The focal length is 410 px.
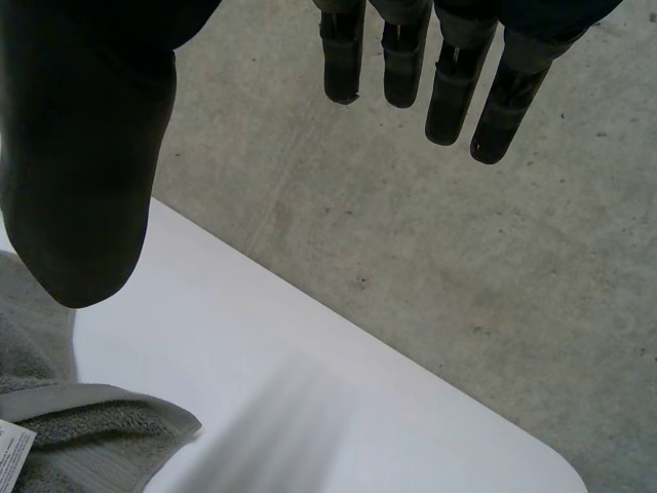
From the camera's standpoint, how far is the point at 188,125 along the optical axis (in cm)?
75.1

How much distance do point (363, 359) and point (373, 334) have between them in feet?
0.276

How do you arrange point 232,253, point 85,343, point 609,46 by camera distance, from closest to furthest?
1. point 85,343
2. point 609,46
3. point 232,253

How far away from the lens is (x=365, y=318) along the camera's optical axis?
0.711 m

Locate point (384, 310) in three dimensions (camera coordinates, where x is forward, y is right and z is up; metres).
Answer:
(0.700, 0.103, -0.117)

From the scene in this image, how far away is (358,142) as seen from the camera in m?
0.664

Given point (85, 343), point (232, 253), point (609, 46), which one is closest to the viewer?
point (85, 343)

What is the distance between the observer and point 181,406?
401mm

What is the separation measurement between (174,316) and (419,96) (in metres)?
0.477

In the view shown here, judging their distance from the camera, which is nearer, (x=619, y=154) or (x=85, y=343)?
(x=85, y=343)

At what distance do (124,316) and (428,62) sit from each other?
55.0cm

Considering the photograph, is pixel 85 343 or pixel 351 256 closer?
pixel 85 343

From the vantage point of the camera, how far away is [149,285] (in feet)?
1.759

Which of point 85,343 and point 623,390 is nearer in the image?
point 85,343

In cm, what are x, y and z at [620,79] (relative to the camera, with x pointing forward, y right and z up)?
(54.4, 40.2, 22.2)

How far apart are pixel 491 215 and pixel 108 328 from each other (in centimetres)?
54.4

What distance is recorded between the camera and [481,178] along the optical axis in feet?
2.030

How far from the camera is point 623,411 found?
2.018 feet

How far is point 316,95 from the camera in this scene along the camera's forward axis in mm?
672

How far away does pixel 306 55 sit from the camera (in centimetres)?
66.5

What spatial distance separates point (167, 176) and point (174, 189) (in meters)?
0.028

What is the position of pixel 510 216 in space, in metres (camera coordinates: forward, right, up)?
(0.616, 0.284, 0.041)

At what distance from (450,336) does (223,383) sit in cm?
39.2
